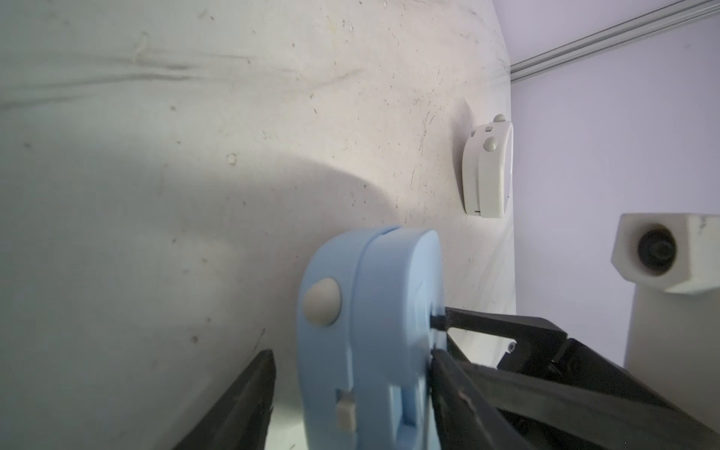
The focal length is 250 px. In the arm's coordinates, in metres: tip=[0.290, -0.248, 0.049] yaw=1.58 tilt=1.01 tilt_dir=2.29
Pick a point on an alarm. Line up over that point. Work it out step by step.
Alarm: at (370, 311)
Spot straight below the gripper: (354, 364)
Error right in the image ≈ -0.015 m, after correcting for the viewing angle (in raw pixels, the point is right of the landing spot)
Error up in the image ≈ 0.023 m
Image right, in the arm's axes = (cos(yaw), sin(yaw)) = (cos(1.58), sin(1.58)) = (-0.009, 1.000)
Image up, in the arm's axes = (-sin(yaw), cos(yaw)) = (-1.000, -0.009)
Move = error right × image right + error up × image up = -0.015 × (-0.009, 1.000) + 0.023 × (-1.000, -0.009) = (-0.023, -0.015) m
Target = tip + move = (0.290, -0.248) + (-0.023, -0.015) = (0.267, -0.263) m
Distance to move = √((-0.023)² + (-0.015)²) = 0.027 m
Lined up already (within 0.02 m)? 0.027 ≥ 0.02, so no
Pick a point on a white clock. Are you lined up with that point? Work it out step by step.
White clock: at (487, 171)
Spot straight below the gripper: (354, 364)
Error right in the image ≈ 0.200 m
Error up in the image ≈ 0.116 m
Image right, in the arm's axes = (cos(yaw), sin(yaw)) = (cos(1.58), sin(1.58)) = (-0.009, 1.000)
Image up, in the arm's axes = (-sin(yaw), cos(yaw)) = (-1.000, -0.009)
Move = error right × image right + error up × image up = 0.200 × (-0.009, 1.000) + 0.116 × (-1.000, -0.009) = (-0.118, 0.199) m
Target = tip + move = (0.290, -0.248) + (-0.118, 0.199) = (0.172, -0.049) m
Distance to move = √((-0.118)² + 0.199²) = 0.231 m
Lined up (within 0.02 m)? 0.231 ≥ 0.02, so no
